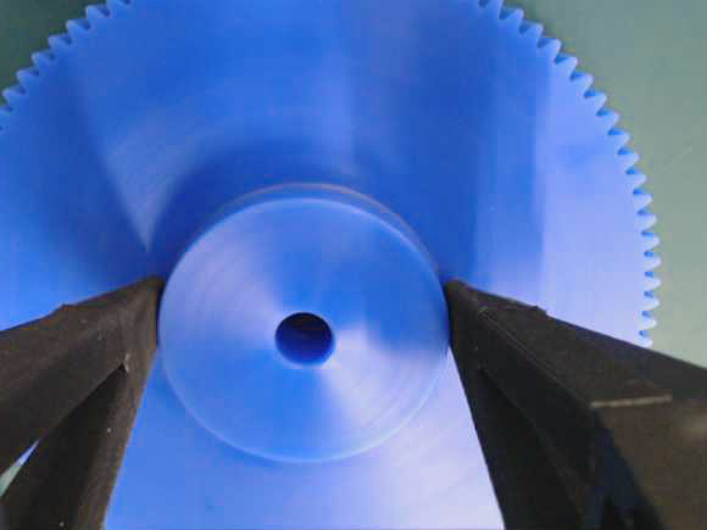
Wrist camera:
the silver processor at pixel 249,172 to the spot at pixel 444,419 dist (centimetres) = not in frame
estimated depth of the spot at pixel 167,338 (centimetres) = 17
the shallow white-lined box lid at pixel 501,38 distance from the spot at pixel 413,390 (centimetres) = not in the image
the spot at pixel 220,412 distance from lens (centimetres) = 18
